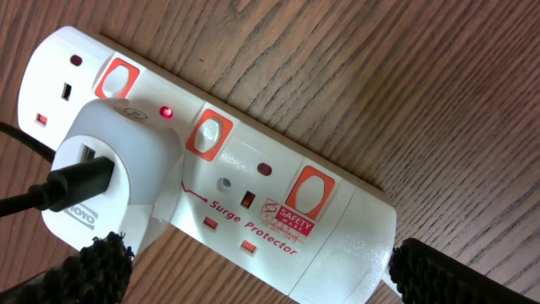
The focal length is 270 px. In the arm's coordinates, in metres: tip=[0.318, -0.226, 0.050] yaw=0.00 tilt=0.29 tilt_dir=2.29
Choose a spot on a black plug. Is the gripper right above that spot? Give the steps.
Black plug: at (77, 181)
Where the gripper would land: (281, 212)
Offset right in the image ~ -0.060 m
Offset up in the image ~ 0.026 m
Image right, in the arm's axes = (cos(yaw), sin(yaw)) = (cos(0.00), sin(0.00)) = (1.000, 0.000)
Image up, in the arm's axes = (-sin(yaw), cos(yaw)) = (0.000, 1.000)
Move = offset right * image right + offset up * image up = -0.060 * (1.000, 0.000) + 0.026 * (0.000, 1.000) = (-0.060, 0.026) m
Target = tip + move = (0.318, -0.226) + (-0.060, 0.026) = (0.258, -0.200) m
Distance to move = sqrt((-0.060)**2 + 0.026**2) = 0.065 m
Lined up (within 0.02 m)? 0.065 >= 0.02, so no
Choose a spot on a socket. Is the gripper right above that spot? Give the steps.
Socket: at (254, 194)
Where the gripper would land: (281, 212)
Offset right in the image ~ -0.013 m
Offset up in the image ~ 0.008 m
Image right, in the arm's axes = (cos(yaw), sin(yaw)) = (cos(0.00), sin(0.00)) = (1.000, 0.000)
Image up, in the arm's axes = (-sin(yaw), cos(yaw)) = (0.000, 1.000)
Move = offset right * image right + offset up * image up = -0.013 * (1.000, 0.000) + 0.008 * (0.000, 1.000) = (-0.013, 0.008) m
Target = tip + move = (0.318, -0.226) + (-0.013, 0.008) = (0.305, -0.218) m
Distance to move = sqrt((-0.013)**2 + 0.008**2) = 0.015 m
Lined up (within 0.02 m)? 0.015 < 0.02, so yes
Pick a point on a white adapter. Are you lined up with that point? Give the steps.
White adapter: at (119, 170)
Where the gripper would land: (281, 212)
Offset right in the image ~ -0.056 m
Offset up in the image ~ 0.026 m
Image right, in the arm's axes = (cos(yaw), sin(yaw)) = (cos(0.00), sin(0.00)) = (1.000, 0.000)
Image up, in the arm's axes = (-sin(yaw), cos(yaw)) = (0.000, 1.000)
Move = offset right * image right + offset up * image up = -0.056 * (1.000, 0.000) + 0.026 * (0.000, 1.000) = (-0.056, 0.026) m
Target = tip + move = (0.318, -0.226) + (-0.056, 0.026) = (0.262, -0.200) m
Distance to move = sqrt((-0.056)**2 + 0.026**2) = 0.062 m
Lined up (within 0.02 m)? 0.062 >= 0.02, so no
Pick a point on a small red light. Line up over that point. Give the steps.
Small red light: at (166, 111)
Where the gripper would land: (281, 212)
Offset right in the image ~ -0.056 m
Offset up in the image ~ 0.045 m
Image right, in the arm's axes = (cos(yaw), sin(yaw)) = (cos(0.00), sin(0.00)) = (1.000, 0.000)
Image up, in the arm's axes = (-sin(yaw), cos(yaw)) = (0.000, 1.000)
Move = offset right * image right + offset up * image up = -0.056 * (1.000, 0.000) + 0.045 * (0.000, 1.000) = (-0.056, 0.045) m
Target = tip + move = (0.318, -0.226) + (-0.056, 0.045) = (0.262, -0.181) m
Distance to move = sqrt((-0.056)**2 + 0.045**2) = 0.072 m
Lined up before moving (within 0.02 m)? 0.072 >= 0.02, so no
